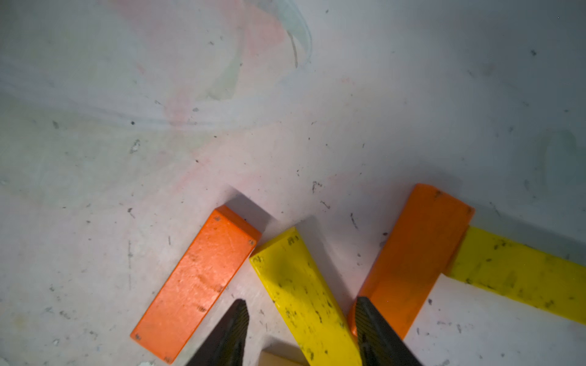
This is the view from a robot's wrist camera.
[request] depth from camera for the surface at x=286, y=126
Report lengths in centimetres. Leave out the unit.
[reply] 12.3
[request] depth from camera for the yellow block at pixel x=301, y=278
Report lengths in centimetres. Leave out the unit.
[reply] 11.6
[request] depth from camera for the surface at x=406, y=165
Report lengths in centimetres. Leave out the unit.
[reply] 12.4
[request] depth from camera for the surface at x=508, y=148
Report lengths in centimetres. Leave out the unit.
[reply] 12.1
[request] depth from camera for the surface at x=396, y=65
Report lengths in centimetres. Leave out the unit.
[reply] 11.8
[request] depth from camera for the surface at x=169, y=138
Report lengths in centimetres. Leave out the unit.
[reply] 12.5
